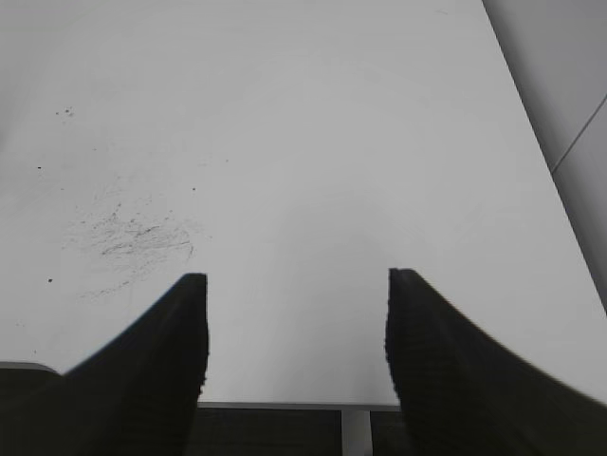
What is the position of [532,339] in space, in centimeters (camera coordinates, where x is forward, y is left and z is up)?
(36.1, -17.4, -9.9)

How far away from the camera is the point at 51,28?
0.559 metres

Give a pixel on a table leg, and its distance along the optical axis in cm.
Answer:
[356,432], 91.0 cm

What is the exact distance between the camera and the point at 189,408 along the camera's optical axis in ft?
0.329

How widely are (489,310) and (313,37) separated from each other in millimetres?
374

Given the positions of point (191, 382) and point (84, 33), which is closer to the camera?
point (191, 382)

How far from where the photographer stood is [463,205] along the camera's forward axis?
431mm

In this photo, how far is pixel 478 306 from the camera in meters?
0.375

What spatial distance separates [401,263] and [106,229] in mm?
255

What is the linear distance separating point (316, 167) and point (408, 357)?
0.357 m

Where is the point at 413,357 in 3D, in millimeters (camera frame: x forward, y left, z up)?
(99, -23, -31)

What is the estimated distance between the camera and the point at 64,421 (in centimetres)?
6.2

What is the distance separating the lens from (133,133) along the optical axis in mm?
469

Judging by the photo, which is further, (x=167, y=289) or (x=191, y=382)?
(x=167, y=289)

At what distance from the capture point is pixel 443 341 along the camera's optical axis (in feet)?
0.277

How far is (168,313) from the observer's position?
9.4 cm

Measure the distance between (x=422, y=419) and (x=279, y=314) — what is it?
10.96 inches

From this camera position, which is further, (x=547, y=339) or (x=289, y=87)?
(x=289, y=87)
